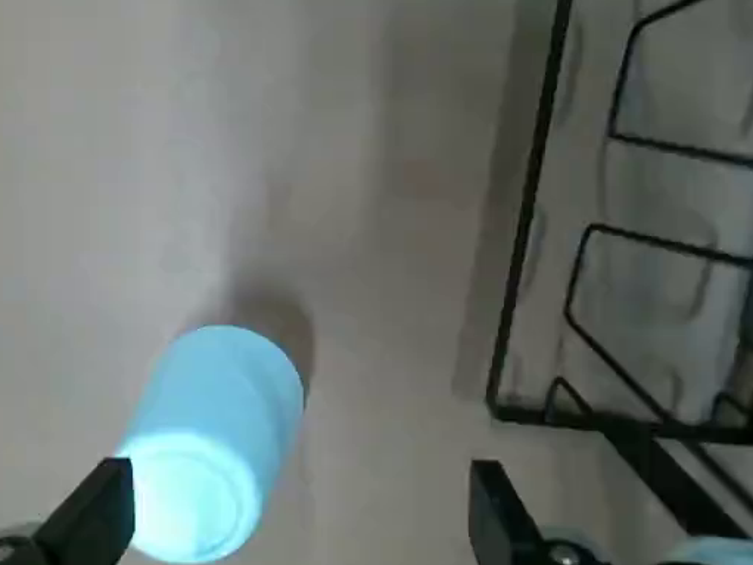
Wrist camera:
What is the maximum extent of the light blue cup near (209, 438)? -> 9.8 centimeters
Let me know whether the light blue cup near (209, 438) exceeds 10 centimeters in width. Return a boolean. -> False
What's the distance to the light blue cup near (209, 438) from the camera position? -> 18.7 centimeters
